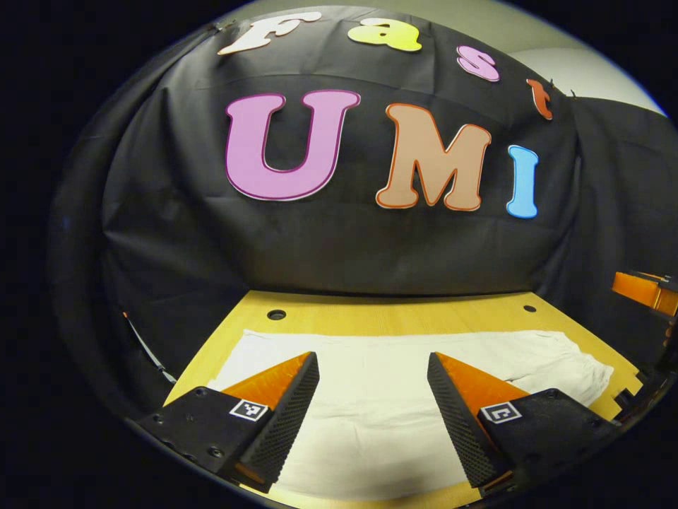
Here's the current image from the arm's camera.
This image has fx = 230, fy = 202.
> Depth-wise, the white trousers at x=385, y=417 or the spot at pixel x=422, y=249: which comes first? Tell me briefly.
The white trousers at x=385, y=417 are closer.
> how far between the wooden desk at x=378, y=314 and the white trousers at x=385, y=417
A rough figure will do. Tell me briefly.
Somewhere around 32 centimeters.
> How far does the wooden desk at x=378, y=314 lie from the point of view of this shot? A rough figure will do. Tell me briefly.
About 56 centimeters from the camera.
